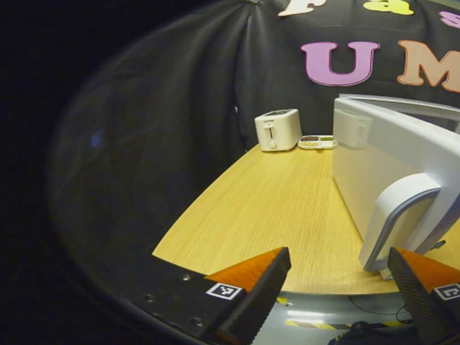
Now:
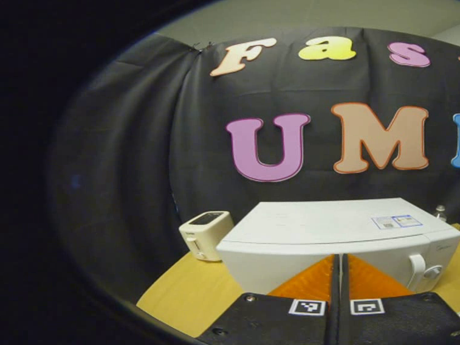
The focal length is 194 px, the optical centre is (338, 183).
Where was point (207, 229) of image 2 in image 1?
[285, 117]
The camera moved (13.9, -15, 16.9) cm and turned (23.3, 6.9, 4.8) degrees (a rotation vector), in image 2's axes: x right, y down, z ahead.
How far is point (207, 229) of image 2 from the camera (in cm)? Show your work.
In image 1: (285, 117)
Lens distortion: too large to triangulate
Depth by eye: about 47.7 cm
